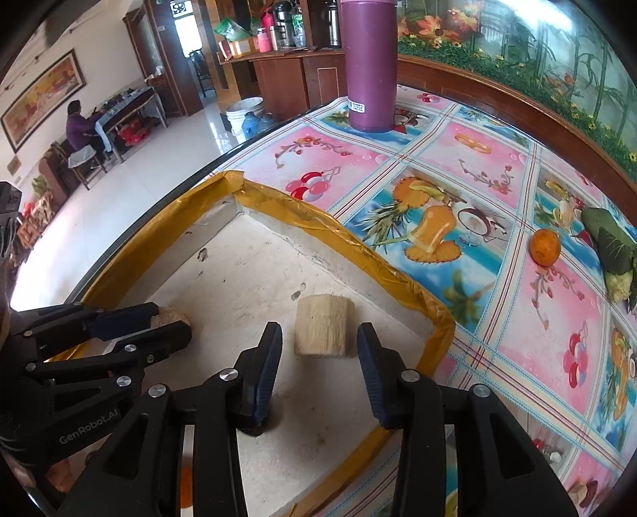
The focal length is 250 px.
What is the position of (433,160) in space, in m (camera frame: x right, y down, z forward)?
(0.127, -0.115, 0.228)

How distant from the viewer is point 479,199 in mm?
191

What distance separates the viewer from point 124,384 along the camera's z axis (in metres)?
0.07

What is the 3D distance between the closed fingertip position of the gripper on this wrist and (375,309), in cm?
3.8

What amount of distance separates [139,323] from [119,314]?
0.058 ft

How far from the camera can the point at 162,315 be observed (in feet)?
0.47

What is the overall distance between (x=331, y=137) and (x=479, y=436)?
304mm

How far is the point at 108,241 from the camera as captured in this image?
1.43 m

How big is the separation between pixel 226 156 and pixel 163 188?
1877mm

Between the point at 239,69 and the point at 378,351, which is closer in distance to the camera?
the point at 378,351

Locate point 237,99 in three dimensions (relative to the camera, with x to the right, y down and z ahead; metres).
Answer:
(-0.641, -1.341, 1.564)

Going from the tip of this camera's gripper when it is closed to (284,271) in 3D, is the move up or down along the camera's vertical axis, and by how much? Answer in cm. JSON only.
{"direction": "up", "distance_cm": 3.3}

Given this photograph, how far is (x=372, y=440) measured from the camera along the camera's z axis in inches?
3.19

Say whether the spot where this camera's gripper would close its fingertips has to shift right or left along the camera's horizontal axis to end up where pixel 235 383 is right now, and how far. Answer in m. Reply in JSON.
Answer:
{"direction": "left", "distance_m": 0.028}

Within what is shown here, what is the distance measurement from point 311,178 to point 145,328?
19.4 cm

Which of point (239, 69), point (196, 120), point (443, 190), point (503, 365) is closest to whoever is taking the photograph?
point (503, 365)

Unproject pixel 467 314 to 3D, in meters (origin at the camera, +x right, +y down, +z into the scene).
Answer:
(0.099, 0.032, 0.136)

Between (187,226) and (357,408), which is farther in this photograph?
(187,226)

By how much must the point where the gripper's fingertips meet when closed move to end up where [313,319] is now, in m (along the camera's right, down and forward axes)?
(-0.002, -0.010, -0.013)

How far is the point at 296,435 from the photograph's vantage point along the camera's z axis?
0.11 metres

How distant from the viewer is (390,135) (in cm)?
26.2

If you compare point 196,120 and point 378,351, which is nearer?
point 378,351

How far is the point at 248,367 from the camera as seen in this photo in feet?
0.27

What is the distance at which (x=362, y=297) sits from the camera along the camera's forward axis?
147mm

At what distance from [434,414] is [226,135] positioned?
8.189ft

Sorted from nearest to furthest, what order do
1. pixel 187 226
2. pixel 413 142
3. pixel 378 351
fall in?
pixel 378 351 → pixel 187 226 → pixel 413 142

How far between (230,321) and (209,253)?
0.06m
